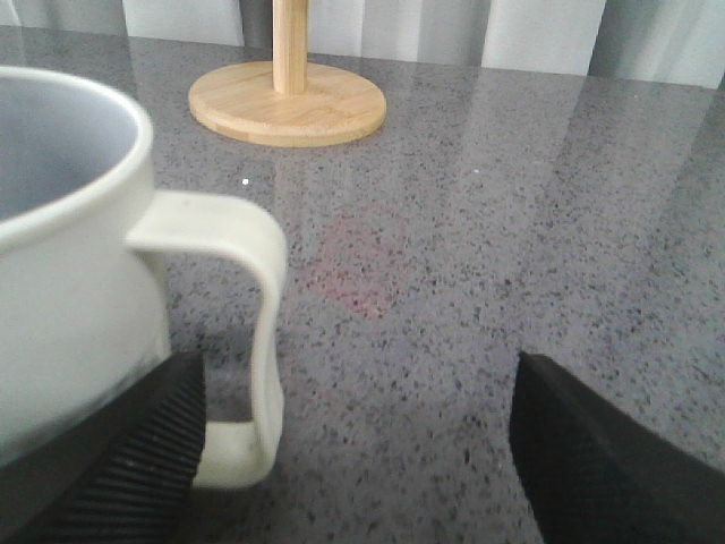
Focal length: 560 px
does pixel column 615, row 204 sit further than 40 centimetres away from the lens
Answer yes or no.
No.
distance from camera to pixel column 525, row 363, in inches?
Estimated at 4.1 inches.
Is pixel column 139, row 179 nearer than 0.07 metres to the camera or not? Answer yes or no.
No.
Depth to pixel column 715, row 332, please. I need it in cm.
The depth is 22.1 centimetres.
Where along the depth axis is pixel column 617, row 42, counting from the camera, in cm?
About 48.9 centimetres.
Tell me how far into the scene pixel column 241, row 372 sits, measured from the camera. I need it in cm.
It's about 18.5 centimetres away.
